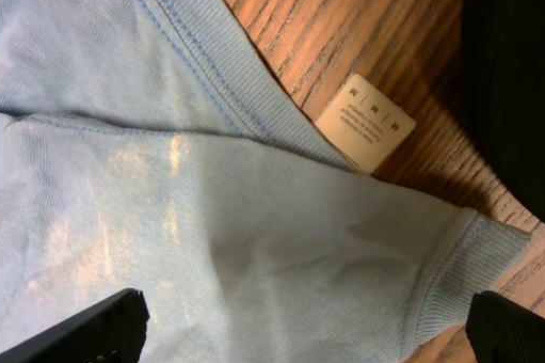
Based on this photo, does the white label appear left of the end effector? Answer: No.
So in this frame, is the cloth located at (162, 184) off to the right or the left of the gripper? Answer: Left.
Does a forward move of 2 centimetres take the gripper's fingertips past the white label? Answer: No.
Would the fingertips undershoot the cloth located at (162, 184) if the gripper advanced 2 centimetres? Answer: Yes.
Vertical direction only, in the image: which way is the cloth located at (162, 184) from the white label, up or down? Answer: Down.
